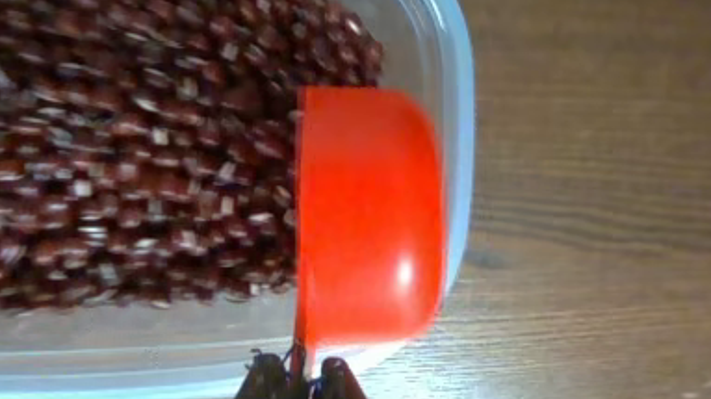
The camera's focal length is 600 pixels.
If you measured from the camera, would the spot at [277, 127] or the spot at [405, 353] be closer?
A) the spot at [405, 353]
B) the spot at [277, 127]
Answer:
B
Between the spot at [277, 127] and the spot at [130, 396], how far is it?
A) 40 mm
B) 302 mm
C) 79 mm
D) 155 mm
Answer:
C
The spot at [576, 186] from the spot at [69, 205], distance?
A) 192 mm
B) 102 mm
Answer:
A
